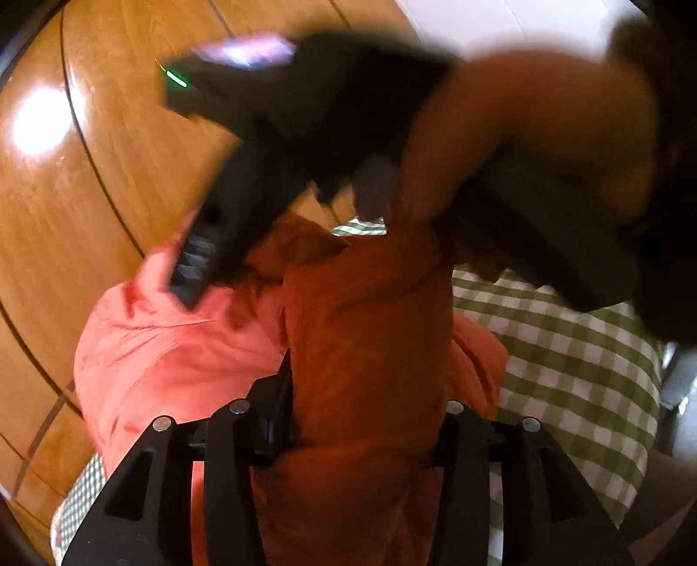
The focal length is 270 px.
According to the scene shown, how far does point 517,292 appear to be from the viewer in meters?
0.258

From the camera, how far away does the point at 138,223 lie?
0.378 metres

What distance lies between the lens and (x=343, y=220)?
2.139 feet

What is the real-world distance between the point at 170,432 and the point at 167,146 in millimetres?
517

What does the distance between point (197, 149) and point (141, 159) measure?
11.7cm

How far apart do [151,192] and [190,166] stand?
0.091 metres

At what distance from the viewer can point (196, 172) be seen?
408 mm

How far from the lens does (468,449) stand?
6.1 centimetres

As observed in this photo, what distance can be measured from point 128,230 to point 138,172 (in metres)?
0.112

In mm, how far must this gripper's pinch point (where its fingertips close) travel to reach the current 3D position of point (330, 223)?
549

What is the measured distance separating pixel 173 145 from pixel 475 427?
56.7 cm

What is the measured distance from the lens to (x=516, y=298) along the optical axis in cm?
25.2

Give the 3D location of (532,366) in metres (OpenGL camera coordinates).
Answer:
(0.160, -0.062, -0.186)

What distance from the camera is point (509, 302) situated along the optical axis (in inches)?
9.96

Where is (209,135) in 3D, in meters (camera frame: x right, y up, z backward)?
(-0.266, 0.307, -0.396)

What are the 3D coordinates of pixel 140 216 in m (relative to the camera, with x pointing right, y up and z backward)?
(-0.392, 0.149, -0.376)

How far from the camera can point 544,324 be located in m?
0.210

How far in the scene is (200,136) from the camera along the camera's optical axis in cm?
38.4

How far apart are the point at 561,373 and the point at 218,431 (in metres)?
0.243
